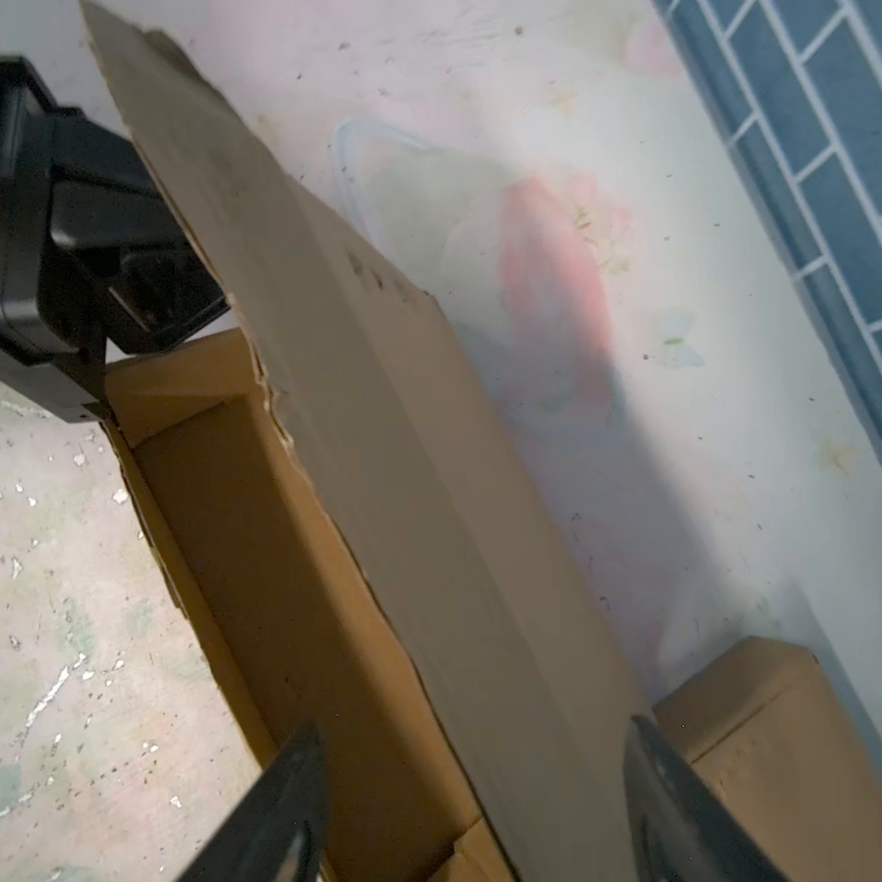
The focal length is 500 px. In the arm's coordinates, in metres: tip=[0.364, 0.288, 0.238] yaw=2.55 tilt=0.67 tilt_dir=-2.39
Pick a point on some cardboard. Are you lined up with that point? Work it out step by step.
Cardboard: at (756, 721)
Where the gripper would land if lowered straight down: (396, 618)
Error right in the picture ≈ 0.202 m
Error up in the picture ≈ -0.051 m
Picture right, in the arm's axes = (cos(yaw), sin(yaw)) = (cos(2.55), sin(2.55)) = (-0.830, 0.558)
Picture up, in the arm's axes = (-sin(yaw), cos(yaw)) = (-0.558, -0.830)
Move = error right × picture right + error up × picture up = 0.202 × (-0.830, 0.558) + (-0.051) × (-0.558, -0.830) = (-0.139, 0.155) m
New position = tip + move = (0.364, 0.288) + (-0.139, 0.155) = (0.225, 0.443) m
Length of the move = √((-0.139)² + 0.155²) = 0.208 m
Lined up (within 0.02 m)? 0.208 ≥ 0.02, so no
